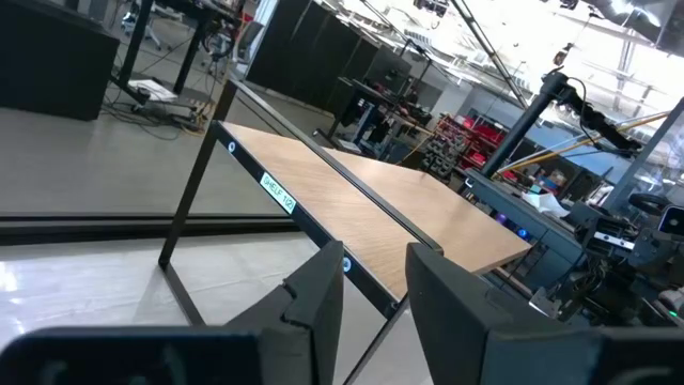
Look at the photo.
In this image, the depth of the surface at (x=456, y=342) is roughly 7.0 cm.
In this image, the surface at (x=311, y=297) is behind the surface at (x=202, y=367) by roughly 3.3 cm.
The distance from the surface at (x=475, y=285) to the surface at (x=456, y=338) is 1.3 cm.
